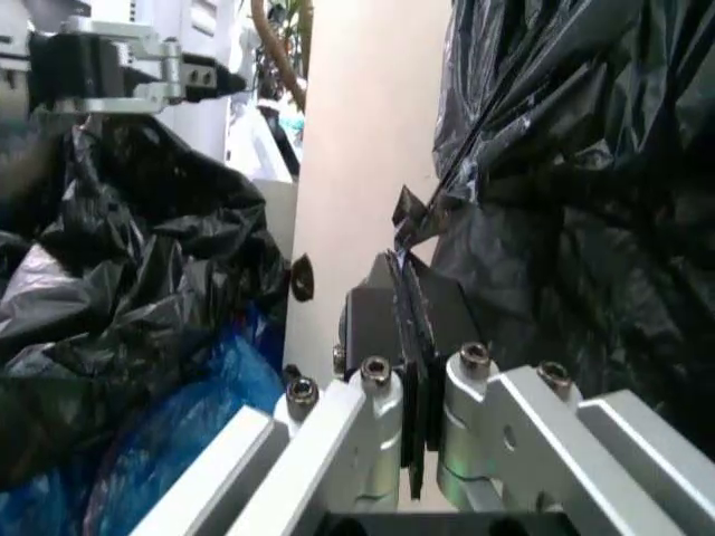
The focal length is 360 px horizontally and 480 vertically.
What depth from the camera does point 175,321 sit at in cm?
47.6

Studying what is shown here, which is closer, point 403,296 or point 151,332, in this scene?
point 403,296

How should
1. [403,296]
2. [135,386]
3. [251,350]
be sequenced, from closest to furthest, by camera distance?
[403,296] → [135,386] → [251,350]

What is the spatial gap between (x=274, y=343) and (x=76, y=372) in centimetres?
34.6

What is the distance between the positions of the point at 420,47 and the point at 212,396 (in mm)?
468

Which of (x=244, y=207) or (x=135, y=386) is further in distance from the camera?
(x=244, y=207)

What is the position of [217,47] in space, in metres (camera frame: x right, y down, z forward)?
(-0.433, -0.529, 1.149)

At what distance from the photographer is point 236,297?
60.2 centimetres

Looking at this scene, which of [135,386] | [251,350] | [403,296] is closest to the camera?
[403,296]

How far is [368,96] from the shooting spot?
56.2 centimetres

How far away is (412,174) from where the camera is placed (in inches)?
19.86

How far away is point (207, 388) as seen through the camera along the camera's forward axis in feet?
1.72

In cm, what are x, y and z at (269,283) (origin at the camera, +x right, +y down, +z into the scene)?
(-16.0, 1.9, 69.4)

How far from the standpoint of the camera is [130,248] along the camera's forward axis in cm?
52.3

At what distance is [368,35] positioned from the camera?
0.56 metres

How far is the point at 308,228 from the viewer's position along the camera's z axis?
662mm

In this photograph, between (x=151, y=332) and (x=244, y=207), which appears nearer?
(x=151, y=332)

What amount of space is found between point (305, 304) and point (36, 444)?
1.273 ft

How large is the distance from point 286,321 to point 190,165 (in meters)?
0.28

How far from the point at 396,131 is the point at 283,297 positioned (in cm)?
33.8

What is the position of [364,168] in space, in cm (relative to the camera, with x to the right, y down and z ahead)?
(1.7, -11.9, 56.8)

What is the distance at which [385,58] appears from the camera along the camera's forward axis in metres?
0.54

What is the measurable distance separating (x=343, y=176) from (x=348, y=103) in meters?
0.09
